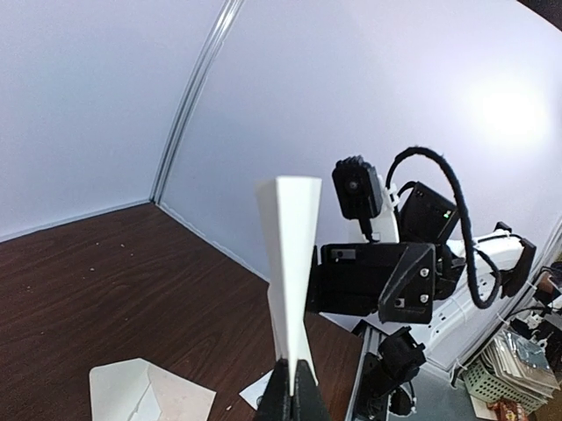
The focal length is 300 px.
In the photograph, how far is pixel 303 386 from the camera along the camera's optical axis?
73 millimetres

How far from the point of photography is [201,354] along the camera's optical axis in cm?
44.4

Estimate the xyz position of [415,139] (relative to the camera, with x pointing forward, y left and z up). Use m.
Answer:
(0.605, -0.284, 0.180)

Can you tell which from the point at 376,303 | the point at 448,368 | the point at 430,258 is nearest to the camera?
the point at 430,258

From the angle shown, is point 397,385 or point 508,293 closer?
point 508,293

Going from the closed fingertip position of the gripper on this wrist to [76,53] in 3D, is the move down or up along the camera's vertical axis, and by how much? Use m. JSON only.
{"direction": "up", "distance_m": 0.364}

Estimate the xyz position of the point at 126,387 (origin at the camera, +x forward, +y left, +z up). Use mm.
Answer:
(324, 227, -234)

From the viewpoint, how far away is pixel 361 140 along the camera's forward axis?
648 millimetres

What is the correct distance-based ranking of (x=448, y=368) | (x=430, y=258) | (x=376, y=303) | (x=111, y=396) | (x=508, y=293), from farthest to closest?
(x=448, y=368)
(x=508, y=293)
(x=111, y=396)
(x=376, y=303)
(x=430, y=258)

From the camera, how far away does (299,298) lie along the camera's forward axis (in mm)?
83

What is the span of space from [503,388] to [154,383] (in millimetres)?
798

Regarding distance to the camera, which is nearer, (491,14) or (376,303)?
(376,303)

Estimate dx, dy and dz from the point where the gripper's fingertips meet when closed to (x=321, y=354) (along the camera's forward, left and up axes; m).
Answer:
(0.478, -0.068, -0.230)

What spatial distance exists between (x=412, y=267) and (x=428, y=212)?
12.1 centimetres

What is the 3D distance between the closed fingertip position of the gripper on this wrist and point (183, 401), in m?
0.364

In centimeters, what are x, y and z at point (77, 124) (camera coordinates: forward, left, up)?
(48.7, 44.0, 19.8)

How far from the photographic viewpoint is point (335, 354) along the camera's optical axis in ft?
1.933

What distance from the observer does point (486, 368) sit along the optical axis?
577 millimetres

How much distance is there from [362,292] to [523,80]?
0.651 meters

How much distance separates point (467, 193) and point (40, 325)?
0.852 m

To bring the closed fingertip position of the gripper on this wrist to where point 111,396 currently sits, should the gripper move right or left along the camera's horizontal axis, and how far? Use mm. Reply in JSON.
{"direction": "left", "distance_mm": 239}

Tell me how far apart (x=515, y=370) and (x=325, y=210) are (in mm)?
649

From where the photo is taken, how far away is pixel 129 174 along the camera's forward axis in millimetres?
717

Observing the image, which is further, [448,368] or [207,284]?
[448,368]

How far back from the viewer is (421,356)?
0.447 m

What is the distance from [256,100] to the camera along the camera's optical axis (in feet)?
2.344

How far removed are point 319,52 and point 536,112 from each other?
542mm
